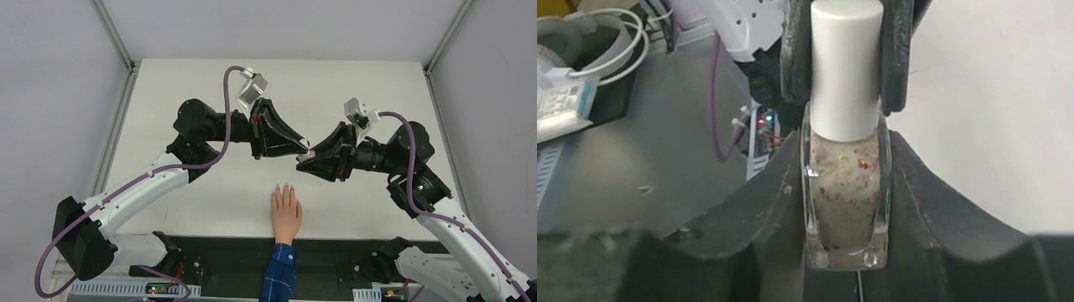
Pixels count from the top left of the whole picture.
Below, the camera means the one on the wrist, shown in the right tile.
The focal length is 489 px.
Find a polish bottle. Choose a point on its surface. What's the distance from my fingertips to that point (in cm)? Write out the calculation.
Where the fingertips would meet: pixel (847, 143), depth ≈ 14.9 cm
Polish bottle: pixel (846, 211), depth ≈ 11.1 cm
Ahead = object depth − fingertip depth = 11.1 − 14.9 = -3.8 cm
Right of the fingertips ≈ 0.0 cm
Down from the fingertips ≈ 1.1 cm
Distance = √(ahead² + right² + down²) = √((-3.8)² + 0.0² + 1.1²) = 4.0 cm
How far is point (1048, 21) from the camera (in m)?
0.63
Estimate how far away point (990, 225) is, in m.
0.08
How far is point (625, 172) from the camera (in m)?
0.69
